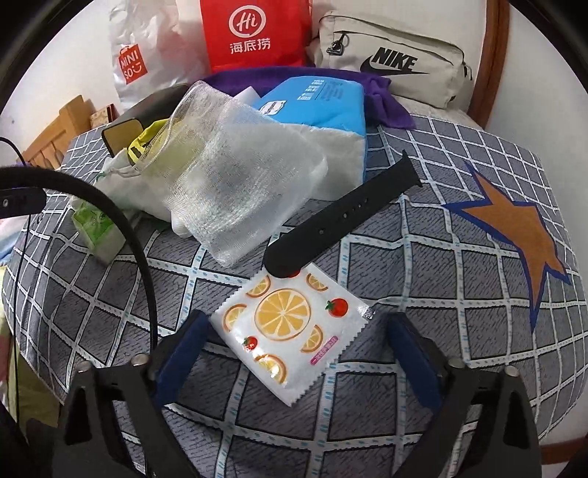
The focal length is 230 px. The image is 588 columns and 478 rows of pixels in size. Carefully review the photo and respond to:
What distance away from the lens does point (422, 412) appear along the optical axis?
2.90 inches

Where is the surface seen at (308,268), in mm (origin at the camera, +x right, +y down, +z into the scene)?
(6, 10, 126)

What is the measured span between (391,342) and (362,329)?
1.6 centimetres

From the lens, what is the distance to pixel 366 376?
87 millimetres

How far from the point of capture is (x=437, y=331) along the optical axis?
0.309 ft

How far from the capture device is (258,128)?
0.390ft

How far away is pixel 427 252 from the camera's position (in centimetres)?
12.2

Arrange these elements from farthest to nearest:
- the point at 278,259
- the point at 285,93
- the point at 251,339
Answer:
the point at 285,93
the point at 278,259
the point at 251,339

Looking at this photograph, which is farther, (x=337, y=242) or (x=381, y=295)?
(x=337, y=242)

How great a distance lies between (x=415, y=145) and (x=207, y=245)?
0.23 meters

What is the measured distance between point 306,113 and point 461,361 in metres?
0.15

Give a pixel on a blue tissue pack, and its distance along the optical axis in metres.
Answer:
(316,103), 0.129 metres

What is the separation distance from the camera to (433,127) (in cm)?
23.7

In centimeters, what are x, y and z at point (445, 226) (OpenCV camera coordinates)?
(10.4, -1.7, 13.5)

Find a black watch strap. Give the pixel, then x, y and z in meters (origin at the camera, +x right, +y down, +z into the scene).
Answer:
[342, 217], at (0.027, -0.020, 0.137)

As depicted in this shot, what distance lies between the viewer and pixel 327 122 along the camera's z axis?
11.6 centimetres

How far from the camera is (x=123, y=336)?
0.10 meters

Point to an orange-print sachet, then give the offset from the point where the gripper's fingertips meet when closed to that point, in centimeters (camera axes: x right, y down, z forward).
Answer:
(290, 331), offset (-0.5, 0.2, -2.6)

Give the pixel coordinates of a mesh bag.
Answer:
[235,173]

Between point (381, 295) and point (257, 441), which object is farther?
point (381, 295)
